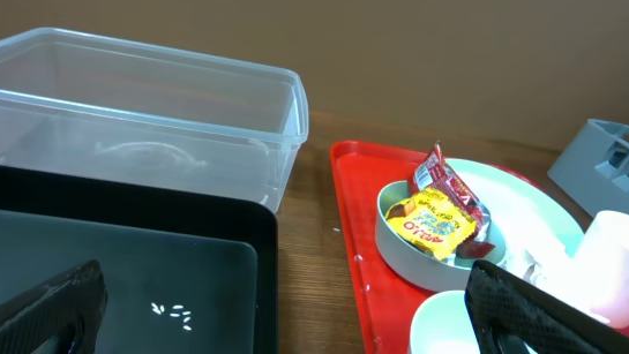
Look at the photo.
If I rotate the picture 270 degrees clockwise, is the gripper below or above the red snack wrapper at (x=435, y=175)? below
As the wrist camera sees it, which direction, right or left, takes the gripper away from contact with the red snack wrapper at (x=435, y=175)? left
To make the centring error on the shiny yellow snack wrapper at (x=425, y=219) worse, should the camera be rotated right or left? left
